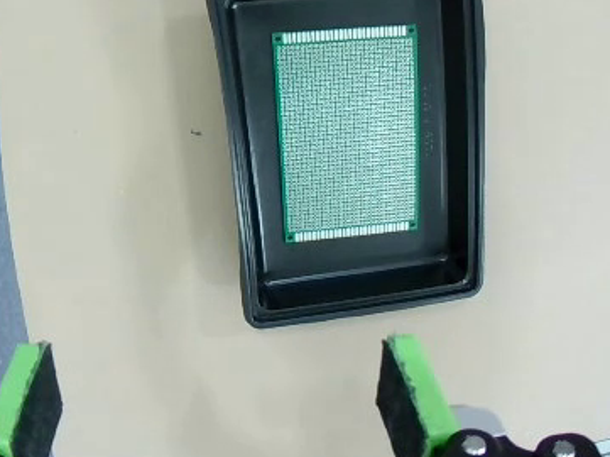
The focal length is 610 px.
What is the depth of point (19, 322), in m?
1.35
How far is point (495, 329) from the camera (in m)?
0.37
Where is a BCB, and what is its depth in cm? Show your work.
Location: (347, 137)
Opposite edges: (344, 30), (356, 236)
Size in pixels = sqrt((356 - 344)^2 + (236 - 30)^2) = 206 px
True size ≈ 11.8 cm
Distance from the camera = focal length * true size / size in pixels = 610 * 11.8 / 206 = 34.9 cm
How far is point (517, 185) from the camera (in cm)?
33.9
